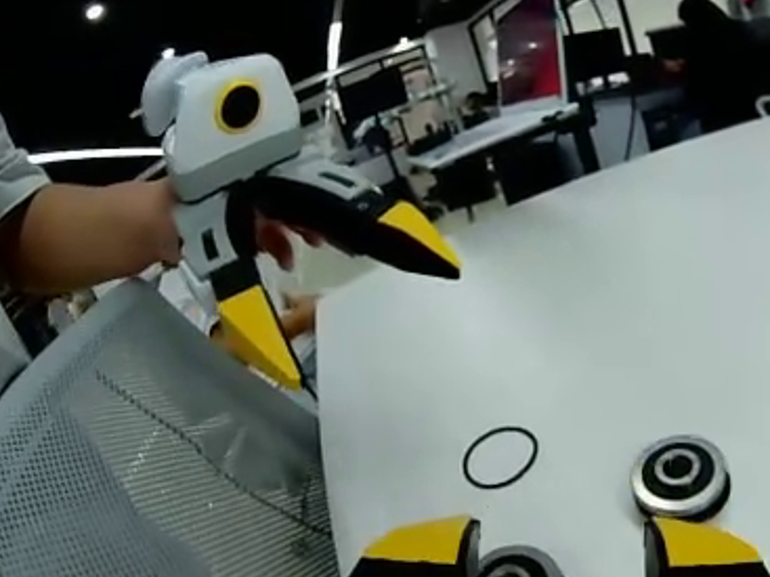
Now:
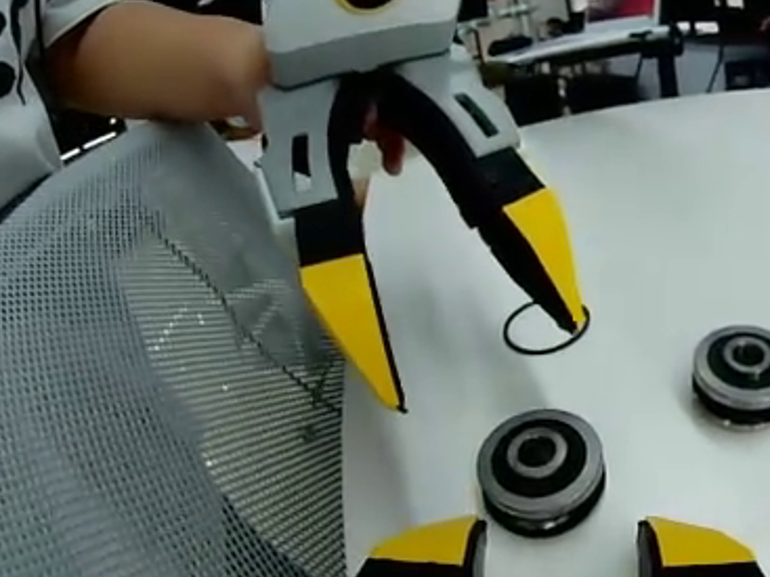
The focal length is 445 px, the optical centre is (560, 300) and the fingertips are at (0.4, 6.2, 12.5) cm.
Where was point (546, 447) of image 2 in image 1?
out of view
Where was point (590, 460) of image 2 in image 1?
out of view
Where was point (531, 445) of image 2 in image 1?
out of view
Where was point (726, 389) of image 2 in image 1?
[662, 503]
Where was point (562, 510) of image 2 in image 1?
out of view
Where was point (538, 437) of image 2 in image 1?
[506, 574]
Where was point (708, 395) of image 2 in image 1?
[647, 509]
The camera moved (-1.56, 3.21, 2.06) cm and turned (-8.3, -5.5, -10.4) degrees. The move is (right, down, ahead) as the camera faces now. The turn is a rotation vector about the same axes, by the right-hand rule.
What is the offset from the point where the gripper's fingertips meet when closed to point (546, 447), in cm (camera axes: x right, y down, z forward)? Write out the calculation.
Match in image 1: out of view, so can't triangulate
Estimated depth: about 13.7 cm
Right of the camera: about -0.5 cm
Down from the camera: about 4.7 cm
Offset = (right, down, depth) - fingertips = (-0.5, 4.7, 13.7) - (0.4, 6.2, 12.5) = (-0.9, -1.5, 1.2) cm
Would the fingertips close on that exact spot? maybe
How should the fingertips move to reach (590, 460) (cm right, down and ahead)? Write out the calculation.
Match in image 1: out of view, so can't triangulate
Estimated depth: about 13.3 cm
Right of the camera: about 0.9 cm
Down from the camera: about 5.0 cm
Offset = (right, down, depth) - fingertips = (0.9, 5.0, 13.3) - (0.4, 6.2, 12.5) = (0.5, -1.2, 0.8) cm
Would the fingertips close on that exact spot? maybe
